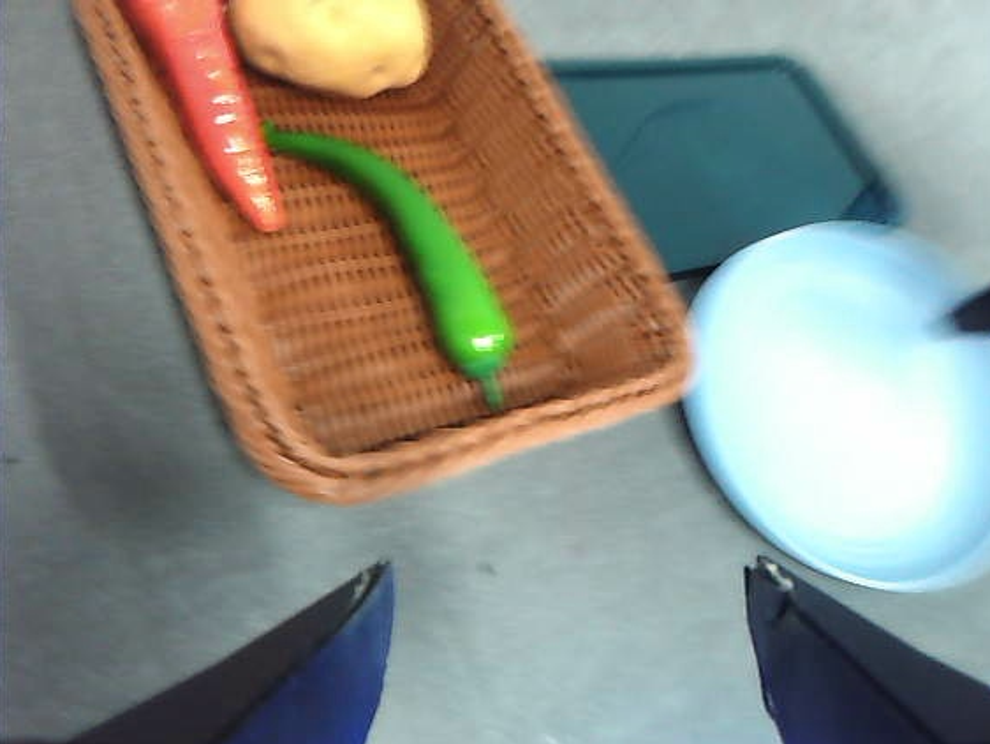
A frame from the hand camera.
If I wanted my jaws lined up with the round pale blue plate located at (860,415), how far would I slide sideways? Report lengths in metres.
From here, 0.163 metres right.

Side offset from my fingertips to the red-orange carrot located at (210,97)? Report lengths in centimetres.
Roughly 15.0 centimetres left for the red-orange carrot located at (210,97).

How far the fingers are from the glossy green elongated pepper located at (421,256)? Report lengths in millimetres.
It measures 261 millimetres.

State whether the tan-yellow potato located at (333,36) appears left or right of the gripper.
That's left.

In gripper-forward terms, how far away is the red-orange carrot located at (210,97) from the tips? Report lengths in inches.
Approximately 9.9 inches.

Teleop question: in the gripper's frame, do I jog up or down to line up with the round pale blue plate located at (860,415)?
In the tool frame, pointing straight at the round pale blue plate located at (860,415) requires the gripper to move down.

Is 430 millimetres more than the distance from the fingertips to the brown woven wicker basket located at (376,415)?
Yep

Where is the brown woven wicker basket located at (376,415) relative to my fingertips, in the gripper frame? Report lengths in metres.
In the gripper's own frame, the offset from the fingertips to the brown woven wicker basket located at (376,415) is 0.085 metres left, 0.044 metres down and 0.214 metres forward.

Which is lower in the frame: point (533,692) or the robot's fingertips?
In the frame, point (533,692) appears lower than the robot's fingertips.

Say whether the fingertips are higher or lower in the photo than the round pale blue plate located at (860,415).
The fingertips are lower in the photo.

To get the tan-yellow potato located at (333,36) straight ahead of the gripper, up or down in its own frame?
To aim directly at the tan-yellow potato located at (333,36), the end effector must shift, in its own frame, up.

